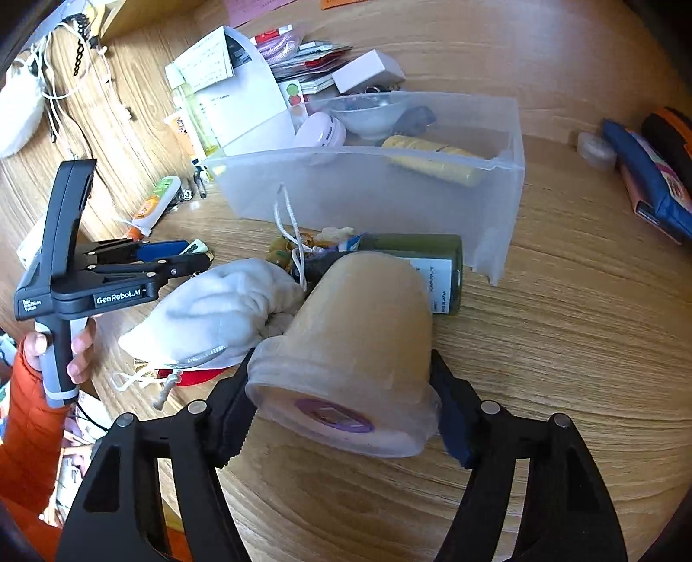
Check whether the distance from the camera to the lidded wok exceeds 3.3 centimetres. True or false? Lidded wok not found.
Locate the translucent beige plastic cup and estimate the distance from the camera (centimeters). 355,341, 8 centimetres
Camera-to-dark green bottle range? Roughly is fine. 11 centimetres.
